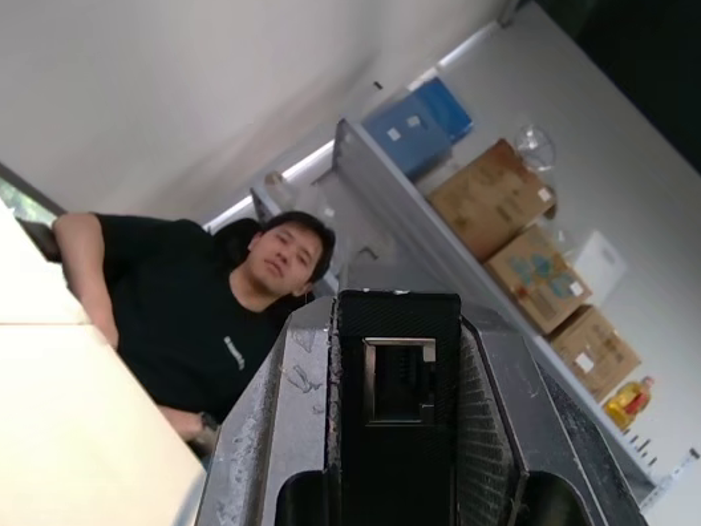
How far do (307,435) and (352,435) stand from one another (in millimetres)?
22

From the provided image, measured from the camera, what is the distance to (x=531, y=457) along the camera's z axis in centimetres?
6.0

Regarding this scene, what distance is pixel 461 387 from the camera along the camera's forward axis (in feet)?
0.274

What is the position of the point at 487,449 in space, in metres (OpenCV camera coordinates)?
(0.018, 0.025, 0.069)

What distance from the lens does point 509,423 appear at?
65 mm

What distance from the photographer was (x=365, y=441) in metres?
0.084

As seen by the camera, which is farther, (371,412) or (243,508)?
(371,412)

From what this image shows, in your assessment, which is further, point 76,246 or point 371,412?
point 76,246

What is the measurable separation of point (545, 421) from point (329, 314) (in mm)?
38

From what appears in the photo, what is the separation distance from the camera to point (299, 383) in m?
0.072

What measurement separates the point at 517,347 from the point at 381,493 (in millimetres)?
32

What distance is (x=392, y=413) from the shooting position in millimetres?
84

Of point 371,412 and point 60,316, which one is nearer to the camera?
point 371,412

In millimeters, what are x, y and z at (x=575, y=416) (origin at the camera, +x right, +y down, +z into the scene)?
(29, 20, 67)

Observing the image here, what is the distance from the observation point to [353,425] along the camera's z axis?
8.4 cm

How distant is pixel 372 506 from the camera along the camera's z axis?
0.273 feet

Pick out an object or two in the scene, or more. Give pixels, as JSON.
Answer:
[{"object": "person", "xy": [199, 319]}, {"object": "box", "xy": [535, 280]}]

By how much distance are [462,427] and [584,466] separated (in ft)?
0.075
